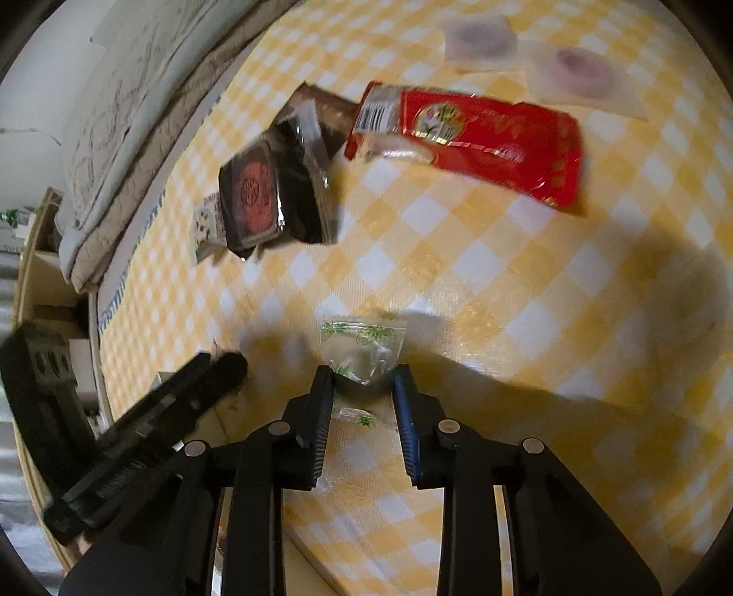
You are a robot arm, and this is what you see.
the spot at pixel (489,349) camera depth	12.1cm
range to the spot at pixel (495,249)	12.2cm
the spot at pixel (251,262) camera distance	21.1cm
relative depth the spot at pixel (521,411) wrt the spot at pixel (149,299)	-21.7cm
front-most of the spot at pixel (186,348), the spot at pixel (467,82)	the spot at pixel (467,82)
